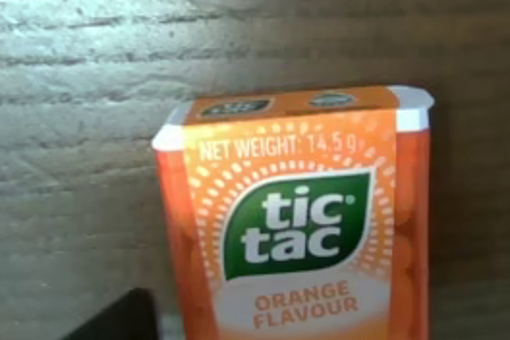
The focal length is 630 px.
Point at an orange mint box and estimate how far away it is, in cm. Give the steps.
Position in the image: (292, 169)
Opposite edges: (174, 267), (427, 267)
Span in the image = 427 - 174 = 253 px
Actual span: about 3.5 cm
Depth = focal length * actual span / span in the image = 630 * 3.5 / 253 = 8.7 cm
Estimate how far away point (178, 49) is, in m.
0.097
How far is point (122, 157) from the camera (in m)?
0.100
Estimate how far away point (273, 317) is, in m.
0.087
